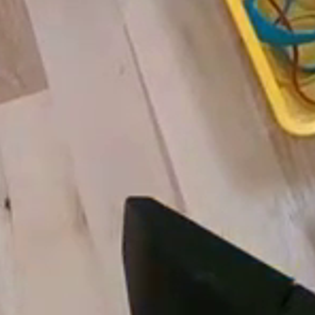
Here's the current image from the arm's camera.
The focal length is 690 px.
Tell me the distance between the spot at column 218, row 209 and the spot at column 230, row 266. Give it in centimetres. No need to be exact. ~24 cm
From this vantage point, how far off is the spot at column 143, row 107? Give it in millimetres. ~330 mm
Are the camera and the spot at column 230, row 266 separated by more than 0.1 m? Nope
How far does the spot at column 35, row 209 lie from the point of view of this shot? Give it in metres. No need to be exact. ~0.32 m
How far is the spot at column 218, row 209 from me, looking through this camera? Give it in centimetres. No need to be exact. ~32 cm
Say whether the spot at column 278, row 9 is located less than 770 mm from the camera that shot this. Yep
